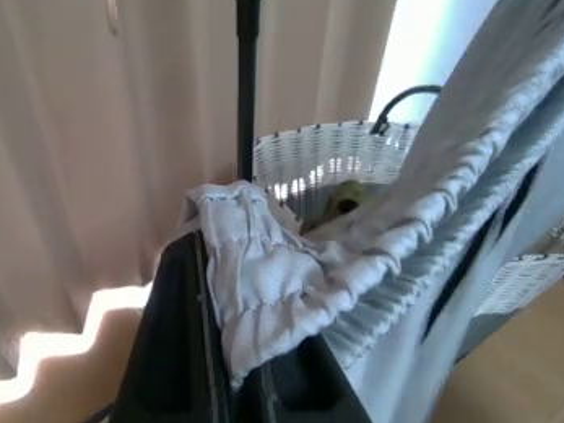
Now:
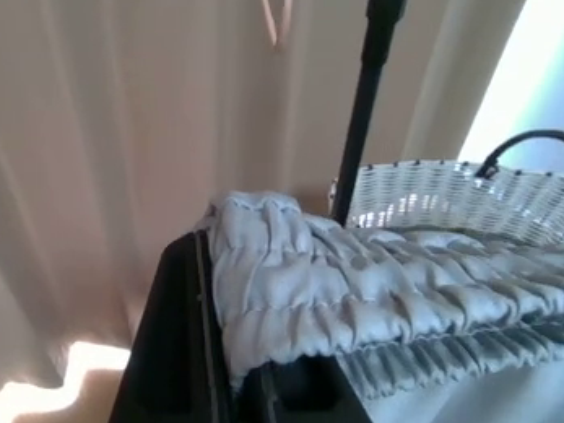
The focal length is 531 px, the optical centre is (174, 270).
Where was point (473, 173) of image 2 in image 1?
[369, 131]
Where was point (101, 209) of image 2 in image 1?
[30, 201]
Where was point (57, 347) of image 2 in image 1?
[7, 340]
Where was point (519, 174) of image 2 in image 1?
[407, 128]
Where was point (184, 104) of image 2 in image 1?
[97, 94]
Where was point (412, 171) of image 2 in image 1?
[314, 135]
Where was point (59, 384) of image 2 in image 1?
[13, 375]
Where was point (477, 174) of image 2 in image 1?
[372, 132]
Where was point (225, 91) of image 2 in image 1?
[134, 78]
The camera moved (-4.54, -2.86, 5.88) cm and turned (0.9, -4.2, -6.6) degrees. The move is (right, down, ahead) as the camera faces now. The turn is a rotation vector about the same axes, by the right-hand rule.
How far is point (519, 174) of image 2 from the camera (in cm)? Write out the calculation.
Match in image 1: (407, 128)
Lens distortion: small
Without the rotation = (407, 128) rotated by (-0.9, 4.2, 6.6) degrees = (469, 163)
Shift in x = 469 - 519 = -50 px
Pixels from centre = 469 - 174 = 295 px
Depth = (focal length · move right - pixels from centre · move ahead) / shift = (531 · (-4.54) - 295 · 5.88) / (-50) = (-2410.74 - 1734.6) / (-50) = -4145.34 / (-50) = 82.9 cm
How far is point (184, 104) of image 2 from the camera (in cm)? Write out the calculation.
Match in image 1: (97, 94)
Lens distortion: small
Without the rotation = (97, 94) rotated by (-0.9, 4.2, 6.6) degrees = (157, 99)
Shift in x = 157 - 184 = -27 px
Pixels from centre = 157 - 174 = -17 px
Depth = (focal length · move right - pixels from centre · move ahead) / shift = (531 · (-4.54) - (-17) · 5.88) / (-27) = (-2410.74 - (-99.96)) / (-27) = -2310.78 / (-27) = 85.6 cm
